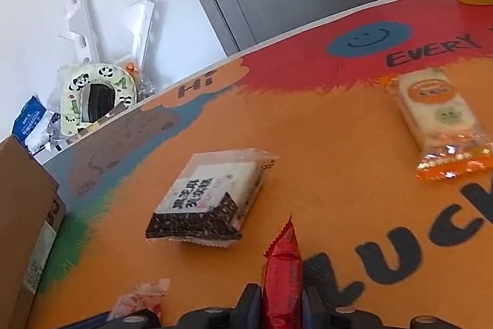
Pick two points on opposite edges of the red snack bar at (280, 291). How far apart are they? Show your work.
True span ≈ 1.5 cm
Edges: (261, 290), (301, 293)
Span in the image = sqrt((301 - 261)^2 + (293 - 290)^2) = 40 px
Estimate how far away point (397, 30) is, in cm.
35.8
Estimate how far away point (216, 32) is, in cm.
171.3
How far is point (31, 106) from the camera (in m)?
1.684
